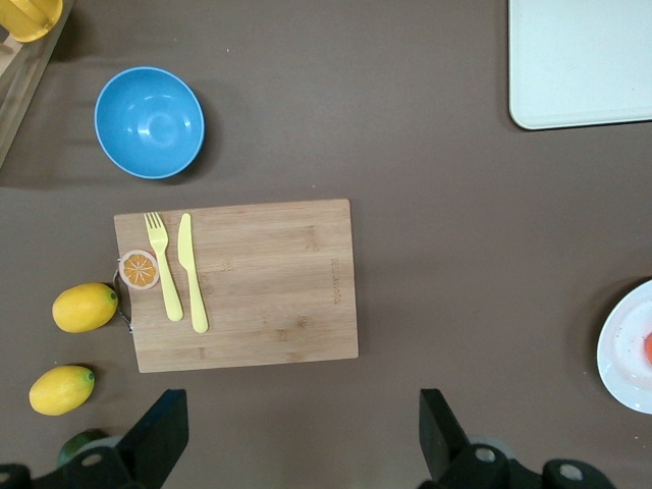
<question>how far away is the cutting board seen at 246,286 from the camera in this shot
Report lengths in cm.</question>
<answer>Around 56.7 cm.</answer>
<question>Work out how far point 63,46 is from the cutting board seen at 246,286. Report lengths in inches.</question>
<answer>Just about 15.8 in.</answer>
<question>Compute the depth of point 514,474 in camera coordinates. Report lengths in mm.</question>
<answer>Approximately 100 mm.</answer>
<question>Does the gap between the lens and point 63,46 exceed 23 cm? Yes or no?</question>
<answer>yes</answer>
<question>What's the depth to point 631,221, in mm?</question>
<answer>That's 581 mm.</answer>
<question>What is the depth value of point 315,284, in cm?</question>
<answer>56.9 cm.</answer>
